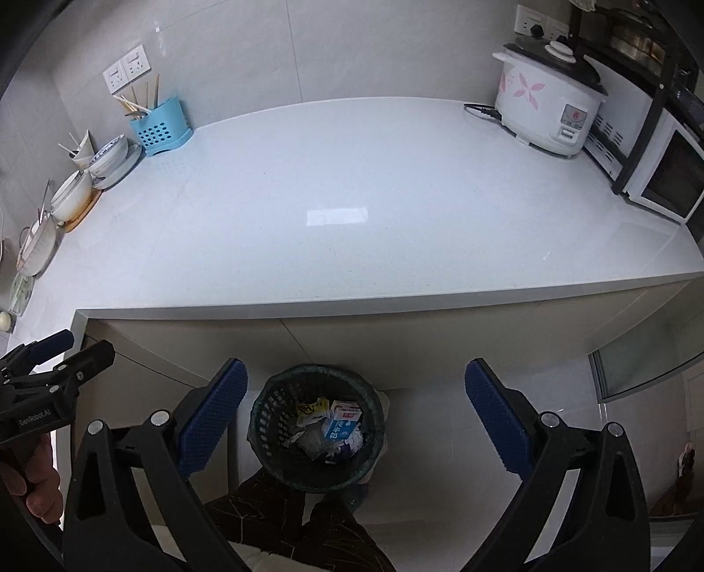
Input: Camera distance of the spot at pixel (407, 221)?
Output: Close to 32.6 centimeters.
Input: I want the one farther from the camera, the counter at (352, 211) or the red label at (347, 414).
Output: The red label is deeper.
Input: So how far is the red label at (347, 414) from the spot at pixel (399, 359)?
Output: 21.2 centimeters
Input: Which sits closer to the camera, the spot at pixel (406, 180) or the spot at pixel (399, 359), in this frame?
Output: Closer: the spot at pixel (406, 180)
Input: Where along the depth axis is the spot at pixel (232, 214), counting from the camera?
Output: 35.2 centimeters.
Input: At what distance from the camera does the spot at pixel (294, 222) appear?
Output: I'd say 33.4 centimeters.
